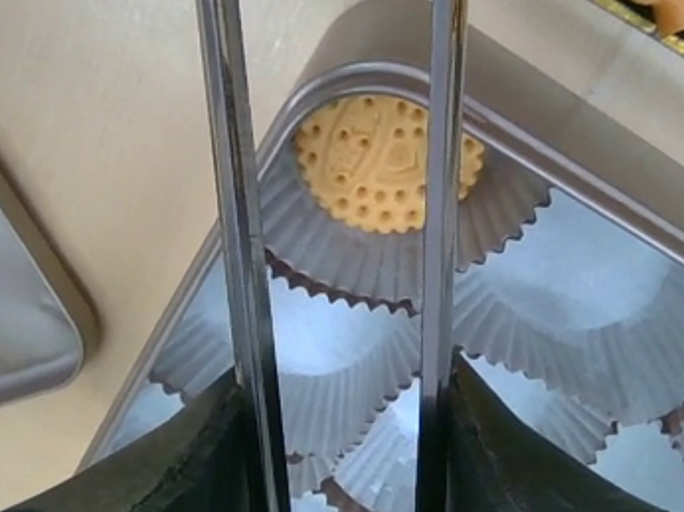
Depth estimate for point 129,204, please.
22.8 centimetres.

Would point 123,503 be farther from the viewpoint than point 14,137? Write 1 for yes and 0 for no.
0

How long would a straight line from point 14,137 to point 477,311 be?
13.6 centimetres.

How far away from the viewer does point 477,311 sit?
20.8 centimetres.

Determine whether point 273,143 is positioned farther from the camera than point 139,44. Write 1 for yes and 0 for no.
0

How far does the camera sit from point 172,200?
22.5 centimetres.

